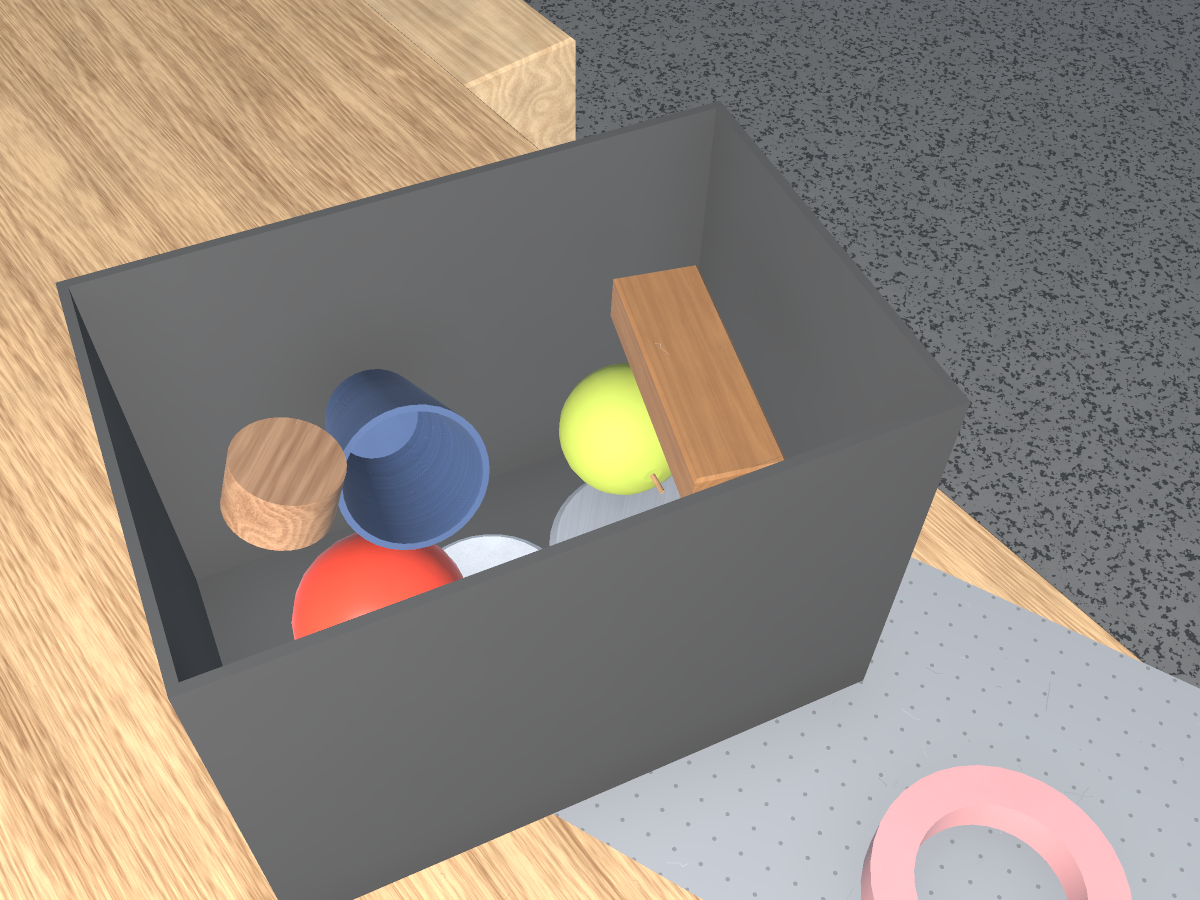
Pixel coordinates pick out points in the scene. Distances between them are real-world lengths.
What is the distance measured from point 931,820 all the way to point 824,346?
222mm

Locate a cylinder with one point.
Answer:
(282, 483)

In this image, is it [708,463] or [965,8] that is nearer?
[708,463]

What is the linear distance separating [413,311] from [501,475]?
0.497 ft

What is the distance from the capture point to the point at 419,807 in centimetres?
52.7

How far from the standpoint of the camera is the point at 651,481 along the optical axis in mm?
586

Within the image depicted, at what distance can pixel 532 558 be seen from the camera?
16.66 inches

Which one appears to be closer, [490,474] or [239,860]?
[239,860]

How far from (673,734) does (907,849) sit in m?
0.116

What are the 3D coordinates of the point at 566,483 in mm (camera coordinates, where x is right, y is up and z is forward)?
(-19, -19, 713)

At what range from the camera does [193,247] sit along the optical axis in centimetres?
51.4

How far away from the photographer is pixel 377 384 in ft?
1.876

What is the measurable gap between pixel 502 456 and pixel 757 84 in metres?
1.553

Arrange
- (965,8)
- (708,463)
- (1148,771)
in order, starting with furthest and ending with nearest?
(965,8) → (1148,771) → (708,463)

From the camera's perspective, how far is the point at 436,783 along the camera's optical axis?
20.33 inches

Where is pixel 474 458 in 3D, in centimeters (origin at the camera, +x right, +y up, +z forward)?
(-5.6, -0.4, 56.0)

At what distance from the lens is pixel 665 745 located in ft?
1.946

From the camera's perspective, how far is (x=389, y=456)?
2.024ft
